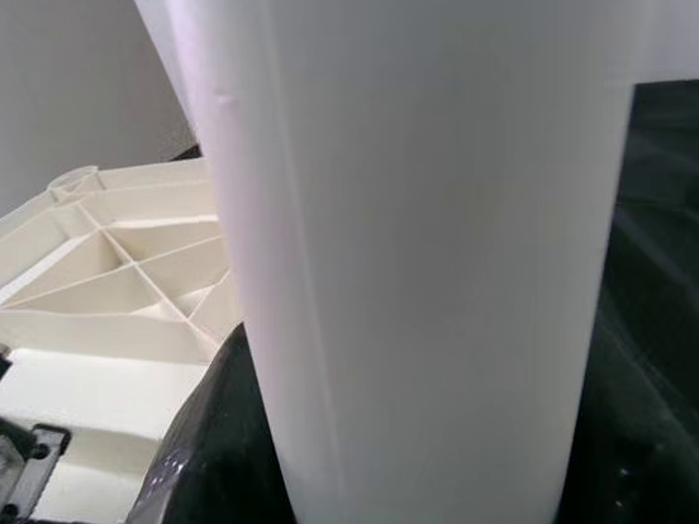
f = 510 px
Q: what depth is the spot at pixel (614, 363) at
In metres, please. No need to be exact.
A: 0.06 metres.
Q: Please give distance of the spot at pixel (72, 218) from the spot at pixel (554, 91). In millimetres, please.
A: 487 millimetres.
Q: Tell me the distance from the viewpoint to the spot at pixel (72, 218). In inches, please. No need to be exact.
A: 18 inches.
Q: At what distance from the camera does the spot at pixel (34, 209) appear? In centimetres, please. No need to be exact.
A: 45 centimetres.
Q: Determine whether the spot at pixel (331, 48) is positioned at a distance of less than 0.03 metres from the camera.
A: Nope.
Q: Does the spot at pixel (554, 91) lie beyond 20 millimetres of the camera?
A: Yep.
